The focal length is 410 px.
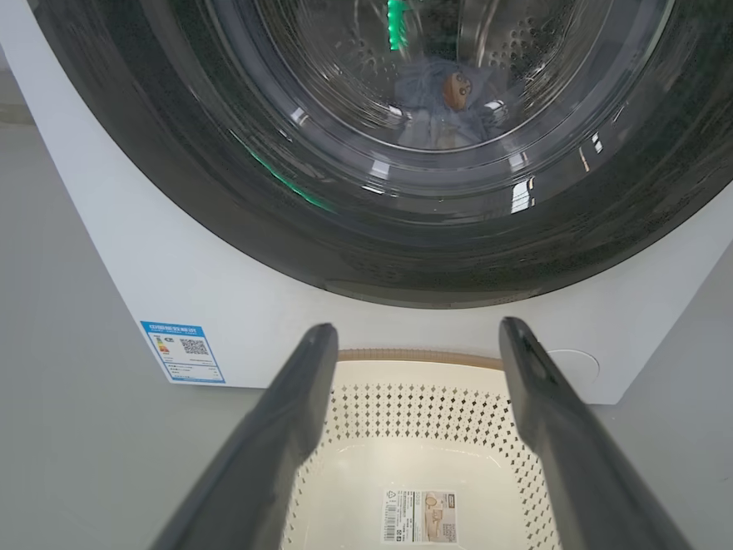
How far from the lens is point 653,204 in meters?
0.262

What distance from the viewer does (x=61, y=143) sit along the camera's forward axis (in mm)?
331

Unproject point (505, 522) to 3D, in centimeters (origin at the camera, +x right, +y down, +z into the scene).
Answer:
(14.4, 26.0, 41.1)

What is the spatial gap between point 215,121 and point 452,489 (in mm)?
422

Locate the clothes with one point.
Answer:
[432, 103]

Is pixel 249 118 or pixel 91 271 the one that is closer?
pixel 249 118

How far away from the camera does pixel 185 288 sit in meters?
0.422

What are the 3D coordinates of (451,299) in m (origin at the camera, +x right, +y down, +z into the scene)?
(0.075, 0.023, 0.352)

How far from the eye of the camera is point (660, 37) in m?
0.222

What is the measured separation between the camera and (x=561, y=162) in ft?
0.940

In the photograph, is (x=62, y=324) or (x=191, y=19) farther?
(x=62, y=324)

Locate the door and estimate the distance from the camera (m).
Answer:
[440,253], 0.326 m

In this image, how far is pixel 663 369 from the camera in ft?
1.805

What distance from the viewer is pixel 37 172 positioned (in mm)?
939

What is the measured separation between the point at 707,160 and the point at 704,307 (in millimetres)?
577

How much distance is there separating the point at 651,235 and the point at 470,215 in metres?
0.139

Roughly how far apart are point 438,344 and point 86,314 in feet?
1.752

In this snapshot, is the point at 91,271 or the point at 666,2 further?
the point at 91,271

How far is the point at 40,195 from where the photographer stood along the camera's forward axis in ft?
2.854
